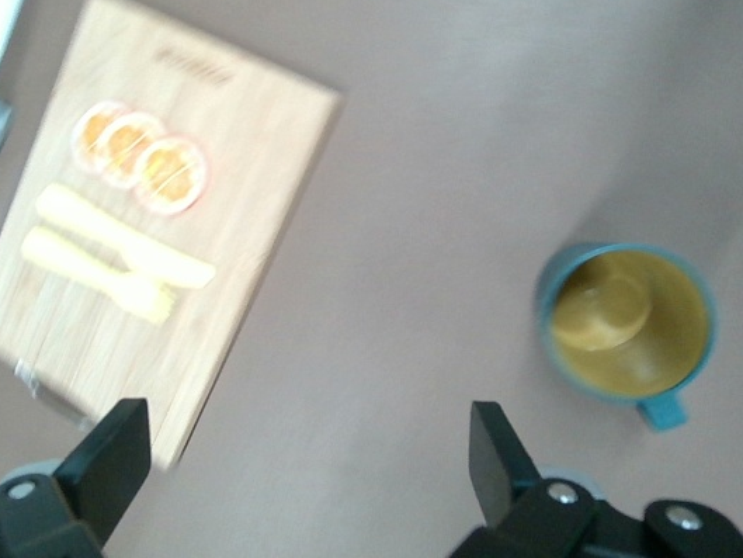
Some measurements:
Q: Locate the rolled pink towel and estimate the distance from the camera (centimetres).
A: I can't see the rolled pink towel here.
Q: Where in the image do you see the cup, and how far from the camera (in centimetres)?
A: (629, 322), 37.1 centimetres
